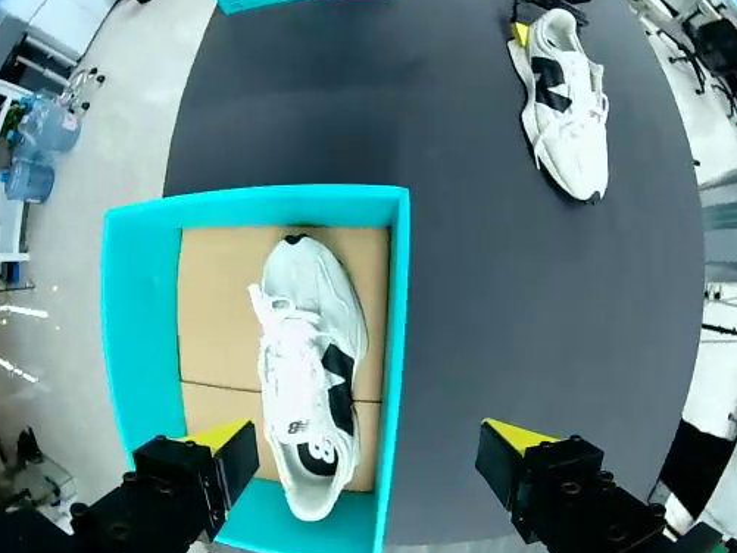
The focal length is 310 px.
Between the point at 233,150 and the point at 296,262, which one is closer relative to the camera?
the point at 296,262

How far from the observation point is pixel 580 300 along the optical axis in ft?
1.172

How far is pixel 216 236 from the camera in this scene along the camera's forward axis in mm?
364

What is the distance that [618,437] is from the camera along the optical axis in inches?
13.96

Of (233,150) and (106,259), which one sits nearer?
(106,259)

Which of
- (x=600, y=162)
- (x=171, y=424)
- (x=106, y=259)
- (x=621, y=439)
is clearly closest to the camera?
(x=106, y=259)

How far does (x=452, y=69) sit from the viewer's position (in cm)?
36.1

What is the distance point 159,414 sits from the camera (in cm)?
30.5

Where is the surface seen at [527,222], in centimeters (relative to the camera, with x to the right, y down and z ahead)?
(20.3, -7.3, 35.9)

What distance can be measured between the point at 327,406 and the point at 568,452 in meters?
0.232

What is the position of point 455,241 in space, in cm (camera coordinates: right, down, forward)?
(10.3, -4.2, 36.1)

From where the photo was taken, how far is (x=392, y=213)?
0.930ft

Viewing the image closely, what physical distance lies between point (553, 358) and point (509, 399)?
8.4 centimetres

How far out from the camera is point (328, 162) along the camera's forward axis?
364mm

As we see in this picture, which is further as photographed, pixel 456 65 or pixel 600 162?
pixel 456 65

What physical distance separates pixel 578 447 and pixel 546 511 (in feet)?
0.077

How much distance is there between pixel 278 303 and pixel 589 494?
26.3 centimetres

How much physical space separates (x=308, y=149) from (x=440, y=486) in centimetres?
49.0

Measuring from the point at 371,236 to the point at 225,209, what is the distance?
165mm

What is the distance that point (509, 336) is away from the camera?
1.179 ft

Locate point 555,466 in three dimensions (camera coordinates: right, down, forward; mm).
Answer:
(49, 48, 59)

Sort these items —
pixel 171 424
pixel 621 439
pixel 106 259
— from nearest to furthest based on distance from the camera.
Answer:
pixel 106 259
pixel 171 424
pixel 621 439

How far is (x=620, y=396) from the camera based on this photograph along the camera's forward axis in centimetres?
35.5
